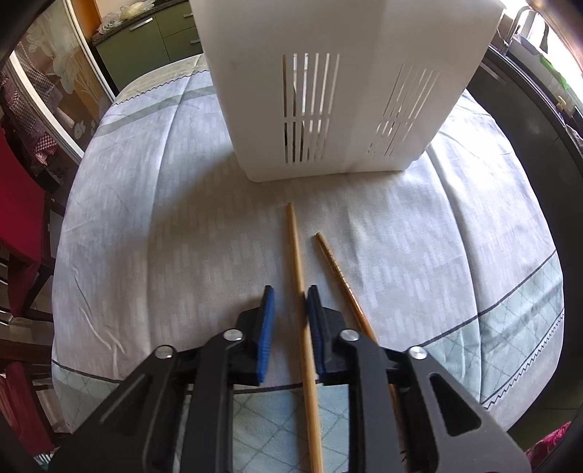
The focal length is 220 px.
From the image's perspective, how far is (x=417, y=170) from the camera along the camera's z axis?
16.0cm

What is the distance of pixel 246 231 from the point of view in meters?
0.143

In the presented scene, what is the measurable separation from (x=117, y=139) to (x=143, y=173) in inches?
3.61

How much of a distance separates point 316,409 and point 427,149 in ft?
0.741

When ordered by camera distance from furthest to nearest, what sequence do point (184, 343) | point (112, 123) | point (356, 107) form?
point (112, 123) → point (184, 343) → point (356, 107)

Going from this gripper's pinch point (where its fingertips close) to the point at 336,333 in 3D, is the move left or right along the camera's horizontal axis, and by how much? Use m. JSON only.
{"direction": "right", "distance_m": 0.018}

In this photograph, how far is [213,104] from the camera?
0.628 ft

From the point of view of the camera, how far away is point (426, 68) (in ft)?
0.219

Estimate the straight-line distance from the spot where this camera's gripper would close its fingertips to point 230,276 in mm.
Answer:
38

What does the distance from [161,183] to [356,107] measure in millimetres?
154

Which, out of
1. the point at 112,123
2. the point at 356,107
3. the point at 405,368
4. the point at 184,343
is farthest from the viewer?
the point at 112,123

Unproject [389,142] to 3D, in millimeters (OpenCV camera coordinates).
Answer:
(63, -61, 123)

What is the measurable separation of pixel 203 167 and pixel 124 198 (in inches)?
3.12

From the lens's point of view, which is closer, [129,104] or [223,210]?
[223,210]

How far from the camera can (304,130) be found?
11.0 cm

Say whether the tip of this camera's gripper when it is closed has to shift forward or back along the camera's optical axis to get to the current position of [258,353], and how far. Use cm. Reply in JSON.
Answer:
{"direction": "back", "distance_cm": 5.7}

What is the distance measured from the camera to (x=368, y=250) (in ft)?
0.453

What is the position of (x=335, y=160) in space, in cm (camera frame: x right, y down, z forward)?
(3.0, -5.1, 13.9)

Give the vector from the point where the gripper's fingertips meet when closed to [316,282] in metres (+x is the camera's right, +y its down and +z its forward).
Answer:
(0.016, -0.008, 0.001)

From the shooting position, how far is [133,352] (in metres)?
0.113

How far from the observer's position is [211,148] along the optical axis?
0.169m

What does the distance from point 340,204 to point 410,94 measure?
3.39 inches

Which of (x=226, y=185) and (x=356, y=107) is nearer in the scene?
(x=356, y=107)

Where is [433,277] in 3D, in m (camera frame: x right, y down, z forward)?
(0.099, 0.027, 0.131)

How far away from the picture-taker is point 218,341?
0.075 metres

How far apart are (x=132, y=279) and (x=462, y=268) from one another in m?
0.245

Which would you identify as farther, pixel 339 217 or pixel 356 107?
pixel 339 217
